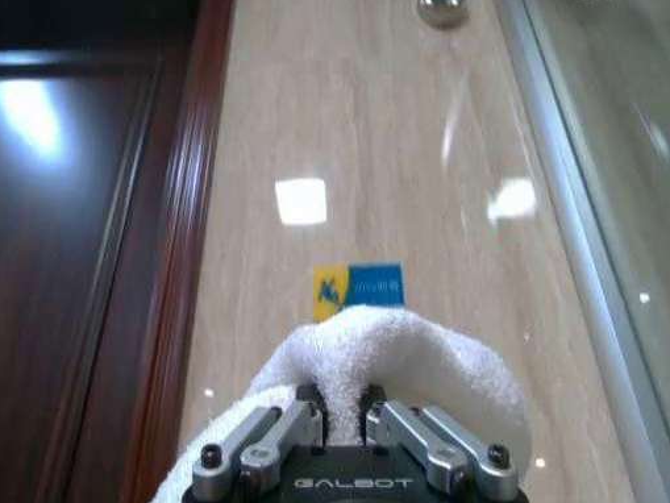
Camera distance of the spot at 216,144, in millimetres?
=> Approximately 726 millimetres.
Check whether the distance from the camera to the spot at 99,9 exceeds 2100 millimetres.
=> no
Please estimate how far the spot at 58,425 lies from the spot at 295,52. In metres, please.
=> 0.635 metres or so.
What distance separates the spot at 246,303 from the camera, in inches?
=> The spot at 246,303 sits about 23.0 inches away.
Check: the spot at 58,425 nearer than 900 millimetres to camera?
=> yes
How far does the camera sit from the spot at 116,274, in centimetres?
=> 72.4 centimetres from the camera.
